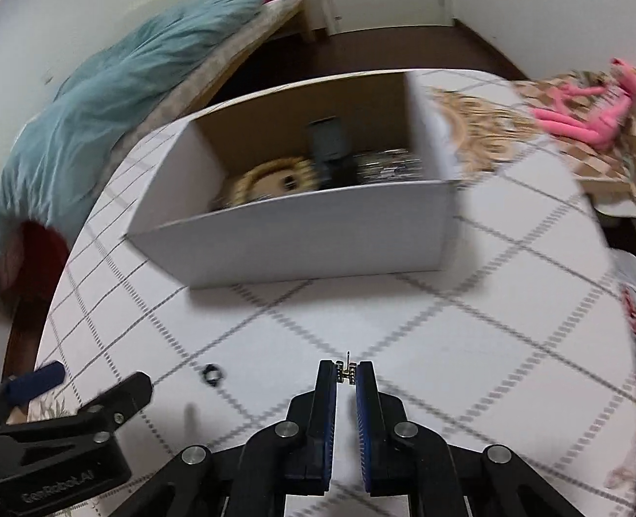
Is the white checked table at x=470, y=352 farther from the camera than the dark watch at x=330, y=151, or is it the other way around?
I think the dark watch.
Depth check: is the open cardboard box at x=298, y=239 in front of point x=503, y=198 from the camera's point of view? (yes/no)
yes
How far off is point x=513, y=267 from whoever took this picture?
153 millimeters.
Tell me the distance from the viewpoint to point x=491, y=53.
Somewhere near 1201 millimeters.
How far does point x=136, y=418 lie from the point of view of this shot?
165 millimeters from the camera.
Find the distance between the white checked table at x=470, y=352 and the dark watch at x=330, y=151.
approx 134 millimeters
